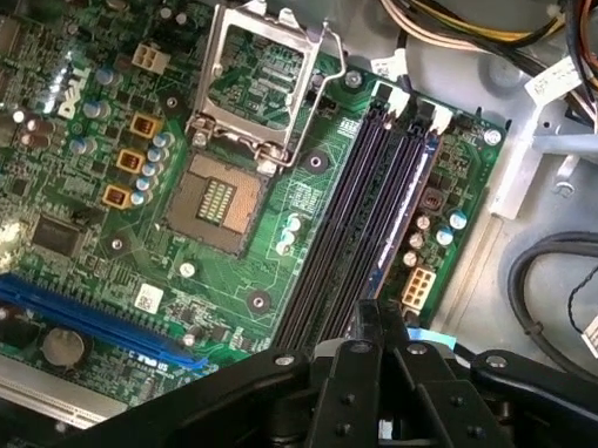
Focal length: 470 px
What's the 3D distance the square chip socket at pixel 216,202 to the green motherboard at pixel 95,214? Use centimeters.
6.0
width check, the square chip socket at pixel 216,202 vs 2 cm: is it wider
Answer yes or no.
yes
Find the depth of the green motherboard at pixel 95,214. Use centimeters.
22.5
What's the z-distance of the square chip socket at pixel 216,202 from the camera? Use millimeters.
225
